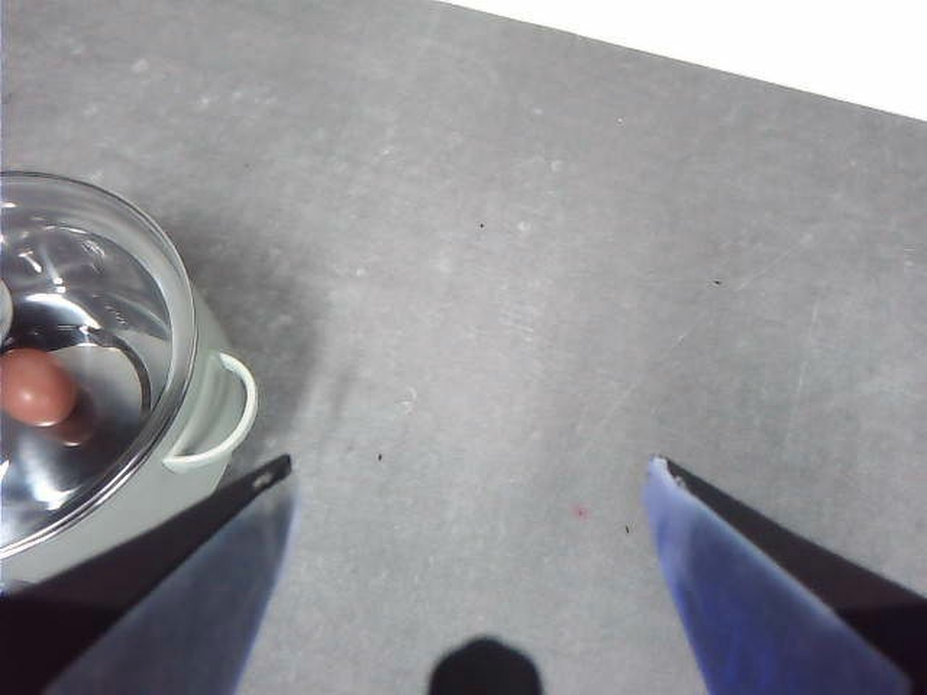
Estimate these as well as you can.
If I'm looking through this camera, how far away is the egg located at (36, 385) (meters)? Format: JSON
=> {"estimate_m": 0.401}
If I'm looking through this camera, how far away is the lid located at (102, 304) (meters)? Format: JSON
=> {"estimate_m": 0.467}
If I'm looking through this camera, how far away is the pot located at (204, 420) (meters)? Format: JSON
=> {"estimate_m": 0.385}
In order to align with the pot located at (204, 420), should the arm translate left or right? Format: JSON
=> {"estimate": "left"}
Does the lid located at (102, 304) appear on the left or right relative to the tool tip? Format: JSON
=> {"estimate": "left"}
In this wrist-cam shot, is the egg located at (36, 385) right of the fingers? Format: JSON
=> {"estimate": false}
